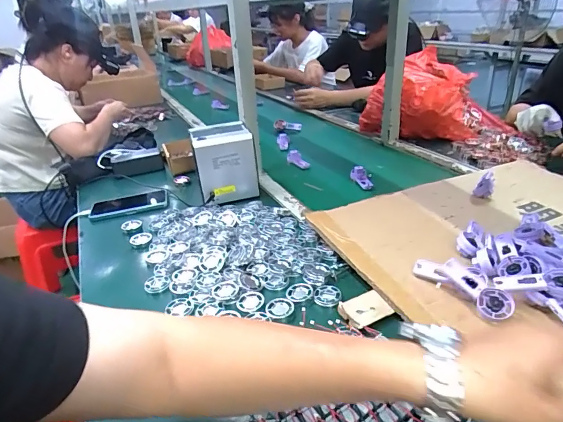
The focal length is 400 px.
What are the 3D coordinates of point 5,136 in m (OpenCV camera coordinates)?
(-0.892, -0.242, 1.294)

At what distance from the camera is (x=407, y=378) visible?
0.302 metres

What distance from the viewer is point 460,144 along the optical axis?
111.9cm

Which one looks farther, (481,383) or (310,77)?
(310,77)

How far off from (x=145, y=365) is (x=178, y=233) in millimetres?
424

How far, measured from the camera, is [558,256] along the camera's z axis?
54.2 cm

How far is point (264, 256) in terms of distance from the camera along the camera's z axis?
0.667 metres

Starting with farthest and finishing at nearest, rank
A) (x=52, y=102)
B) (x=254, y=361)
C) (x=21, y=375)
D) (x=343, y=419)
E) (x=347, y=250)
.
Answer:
(x=52, y=102) → (x=347, y=250) → (x=343, y=419) → (x=254, y=361) → (x=21, y=375)

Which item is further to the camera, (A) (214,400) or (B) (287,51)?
(B) (287,51)

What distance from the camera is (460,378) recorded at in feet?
0.983

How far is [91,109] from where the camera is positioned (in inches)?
61.20

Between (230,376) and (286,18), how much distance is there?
239.2 centimetres

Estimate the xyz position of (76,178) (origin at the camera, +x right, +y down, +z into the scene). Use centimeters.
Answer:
(-53.8, -8.5, 105.3)

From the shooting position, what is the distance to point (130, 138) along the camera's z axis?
3.875ft

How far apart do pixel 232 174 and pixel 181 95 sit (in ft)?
5.533

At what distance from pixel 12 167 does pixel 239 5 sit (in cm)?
97.7

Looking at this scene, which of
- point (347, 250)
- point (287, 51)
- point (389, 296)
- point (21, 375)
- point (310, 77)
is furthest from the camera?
point (287, 51)

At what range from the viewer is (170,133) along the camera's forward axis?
1564 mm

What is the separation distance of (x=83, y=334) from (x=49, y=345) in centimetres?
3.1

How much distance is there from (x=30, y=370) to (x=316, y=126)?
133.0cm

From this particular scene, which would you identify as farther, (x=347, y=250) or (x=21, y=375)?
(x=347, y=250)

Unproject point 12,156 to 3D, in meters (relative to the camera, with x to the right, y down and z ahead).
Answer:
(-0.886, -0.181, 1.320)

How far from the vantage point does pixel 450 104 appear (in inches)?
43.62
